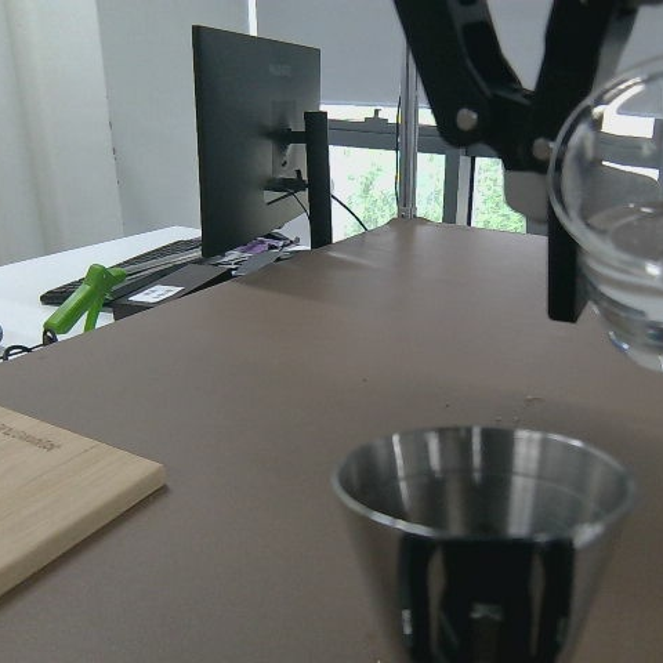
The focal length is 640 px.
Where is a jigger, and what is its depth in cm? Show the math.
Pixel: (470, 590)
Opposite edges: (354, 544), (612, 544)
Size in the image = 612 - 354 = 258 px
Physical size ≈ 3.9 cm
Depth = focal length × physical size / size in the image = 640 × 3.9 / 258 = 9.7 cm
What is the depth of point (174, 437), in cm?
53.5
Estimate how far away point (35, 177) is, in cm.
234.5
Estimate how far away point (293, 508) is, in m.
0.451
